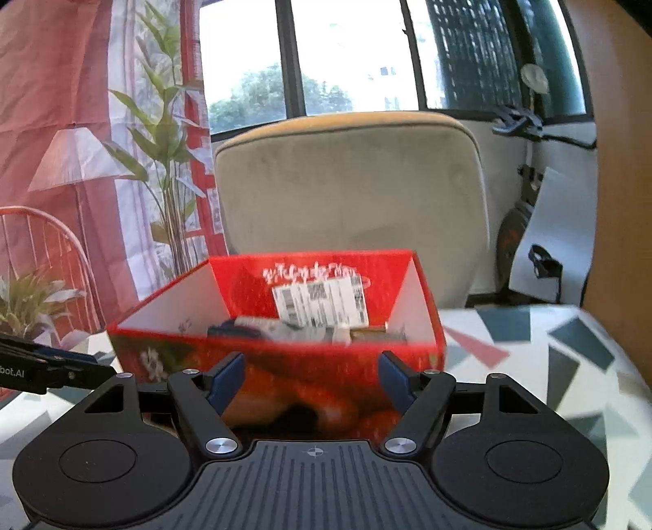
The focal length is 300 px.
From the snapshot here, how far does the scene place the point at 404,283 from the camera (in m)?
0.397

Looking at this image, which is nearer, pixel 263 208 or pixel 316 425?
pixel 316 425

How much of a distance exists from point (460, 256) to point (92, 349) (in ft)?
2.356

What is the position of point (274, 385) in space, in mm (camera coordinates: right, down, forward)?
(-29, 79, 230)

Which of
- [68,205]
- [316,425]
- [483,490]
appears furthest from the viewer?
[68,205]

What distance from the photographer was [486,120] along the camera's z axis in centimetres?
138.8

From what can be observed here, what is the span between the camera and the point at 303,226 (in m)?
0.485

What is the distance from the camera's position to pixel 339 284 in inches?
17.27

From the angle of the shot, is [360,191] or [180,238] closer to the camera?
[360,191]

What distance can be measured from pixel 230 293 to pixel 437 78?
1.906 meters

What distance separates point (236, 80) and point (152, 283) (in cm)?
168.3

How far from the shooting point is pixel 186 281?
16.23 inches

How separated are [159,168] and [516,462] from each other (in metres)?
0.894

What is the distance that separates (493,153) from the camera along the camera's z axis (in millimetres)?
1390

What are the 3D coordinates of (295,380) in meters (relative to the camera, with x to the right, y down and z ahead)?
(-0.012, 0.072, 0.224)

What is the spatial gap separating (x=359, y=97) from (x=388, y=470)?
2.016 metres

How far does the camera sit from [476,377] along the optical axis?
33.4 centimetres

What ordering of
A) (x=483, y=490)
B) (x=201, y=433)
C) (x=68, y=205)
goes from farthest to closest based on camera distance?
1. (x=68, y=205)
2. (x=201, y=433)
3. (x=483, y=490)

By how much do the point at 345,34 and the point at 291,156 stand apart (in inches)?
71.02

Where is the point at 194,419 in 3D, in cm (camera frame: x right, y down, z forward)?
(-2.8, 3.3, 6.5)

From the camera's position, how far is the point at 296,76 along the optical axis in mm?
1611

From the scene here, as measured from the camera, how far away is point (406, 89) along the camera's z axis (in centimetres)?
155.7

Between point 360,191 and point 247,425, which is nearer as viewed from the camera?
point 247,425
